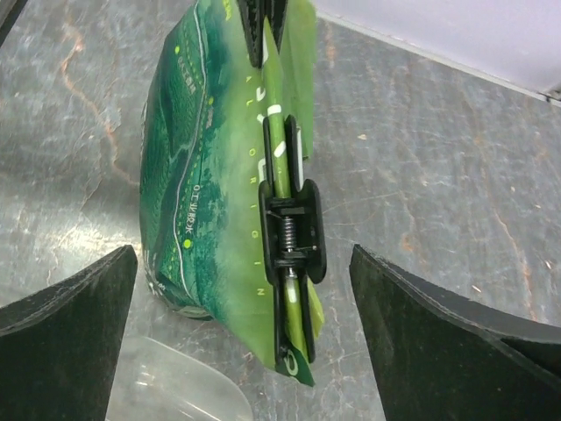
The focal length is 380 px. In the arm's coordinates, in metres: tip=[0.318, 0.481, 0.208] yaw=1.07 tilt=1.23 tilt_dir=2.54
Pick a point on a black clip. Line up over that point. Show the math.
Black clip: pixel (291, 235)
Spot straight below the gripper: (223, 272)
Error right in the image ~ 0.015 m
Error up in the image ~ 0.005 m
Image right, in the arm's axes = (cos(yaw), sin(yaw)) = (cos(1.07), sin(1.07)) = (0.480, 0.877)
Image up, in the arm's axes = (-sin(yaw), cos(yaw)) = (-0.877, 0.480)
Move = error right * image right + error up * image up = 0.015 * (0.480, 0.877) + 0.005 * (-0.877, 0.480) = (0.003, 0.016) m
New position = tip + move = (0.318, 0.481) + (0.003, 0.016) = (0.321, 0.497) m
Length of the move = sqrt(0.003**2 + 0.016**2) = 0.016 m
Lined up before the move (within 0.02 m)? 0.016 < 0.02, so yes
